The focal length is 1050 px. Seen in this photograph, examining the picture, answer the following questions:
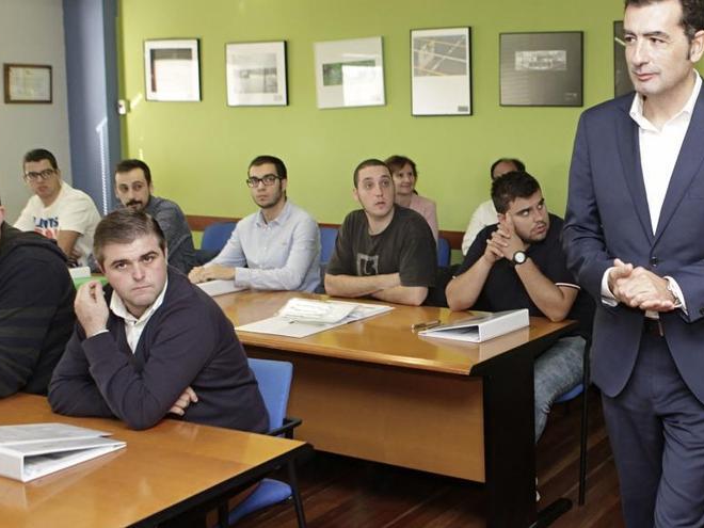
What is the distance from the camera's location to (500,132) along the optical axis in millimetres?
6455

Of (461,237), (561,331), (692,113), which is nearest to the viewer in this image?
(692,113)

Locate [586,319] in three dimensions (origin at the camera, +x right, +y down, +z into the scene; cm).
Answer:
(96, 23, 428)

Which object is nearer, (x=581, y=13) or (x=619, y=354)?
(x=619, y=354)

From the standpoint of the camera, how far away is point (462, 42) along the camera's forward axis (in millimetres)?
6525

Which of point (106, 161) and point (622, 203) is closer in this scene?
point (622, 203)

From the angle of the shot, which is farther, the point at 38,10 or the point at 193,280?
the point at 38,10

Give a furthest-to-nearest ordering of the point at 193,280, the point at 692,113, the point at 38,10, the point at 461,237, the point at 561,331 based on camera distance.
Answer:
the point at 38,10 → the point at 461,237 → the point at 193,280 → the point at 561,331 → the point at 692,113

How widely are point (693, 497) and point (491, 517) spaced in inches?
53.5

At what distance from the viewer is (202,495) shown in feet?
7.28

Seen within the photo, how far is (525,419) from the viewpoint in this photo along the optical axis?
387 centimetres

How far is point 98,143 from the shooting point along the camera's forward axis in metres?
8.20

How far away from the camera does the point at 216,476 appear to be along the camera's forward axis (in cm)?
233

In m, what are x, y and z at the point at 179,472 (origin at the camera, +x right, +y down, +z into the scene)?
(-0.39, 0.47, 2.36)

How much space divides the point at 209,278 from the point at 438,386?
5.37ft

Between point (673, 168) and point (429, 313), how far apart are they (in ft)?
6.35

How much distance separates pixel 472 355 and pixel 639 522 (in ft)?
3.05

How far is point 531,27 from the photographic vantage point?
20.5 ft

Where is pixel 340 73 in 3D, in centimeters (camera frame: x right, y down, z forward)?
(-8, -130, 714)

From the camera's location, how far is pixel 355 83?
7.08 metres

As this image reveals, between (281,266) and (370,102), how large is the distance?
1940 mm

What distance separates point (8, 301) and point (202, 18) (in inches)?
198

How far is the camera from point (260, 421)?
303 centimetres
